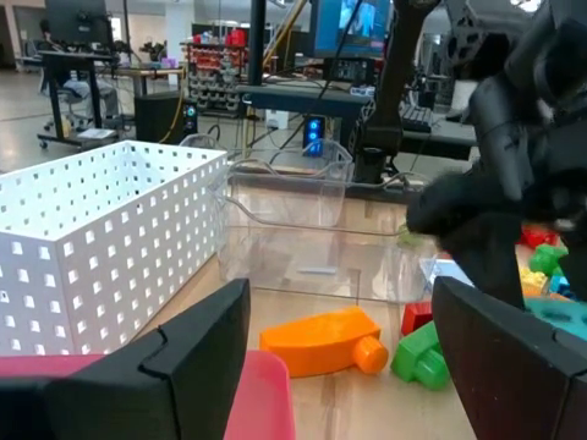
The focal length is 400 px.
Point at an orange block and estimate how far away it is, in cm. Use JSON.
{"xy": [325, 342], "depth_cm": 31.5}
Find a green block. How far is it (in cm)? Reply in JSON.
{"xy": [418, 366], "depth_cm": 31.1}
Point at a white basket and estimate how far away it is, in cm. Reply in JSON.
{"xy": [62, 245], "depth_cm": 25.1}
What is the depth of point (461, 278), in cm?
46.9
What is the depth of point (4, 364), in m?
0.226
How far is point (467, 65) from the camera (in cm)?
34.0
